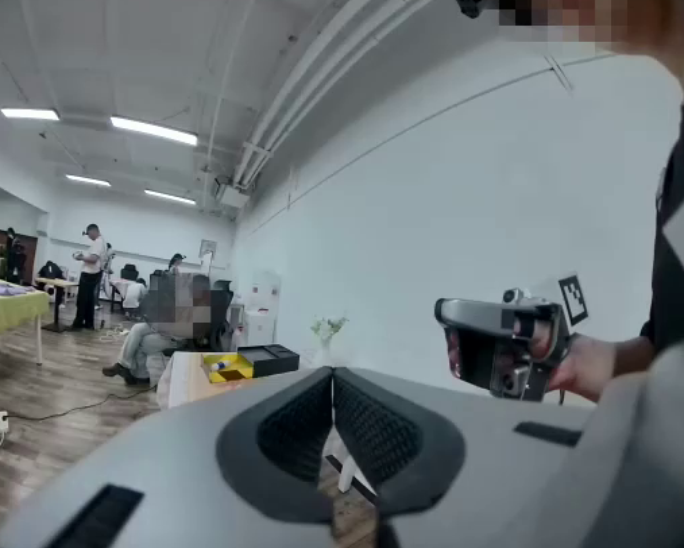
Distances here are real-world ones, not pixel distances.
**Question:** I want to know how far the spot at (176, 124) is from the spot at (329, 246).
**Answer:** approximately 3.593 m

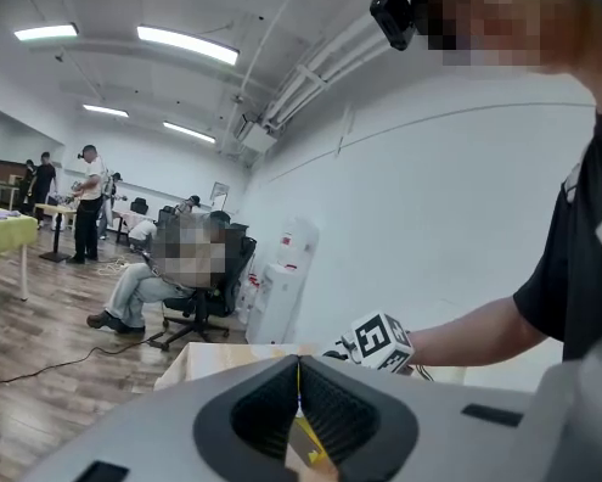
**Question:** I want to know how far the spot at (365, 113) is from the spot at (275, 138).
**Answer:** approximately 2.052 m

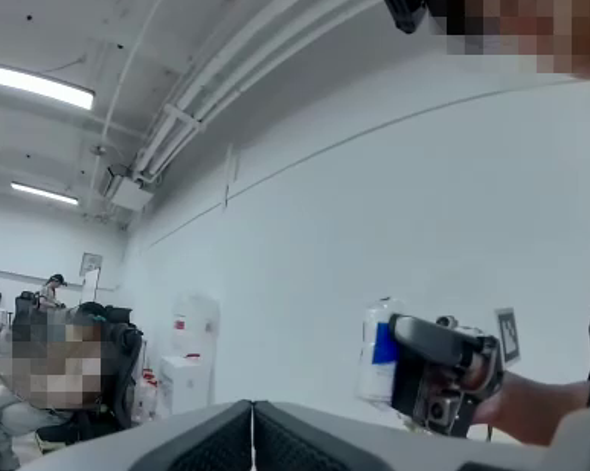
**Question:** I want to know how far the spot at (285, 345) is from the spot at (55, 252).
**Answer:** approximately 5.294 m

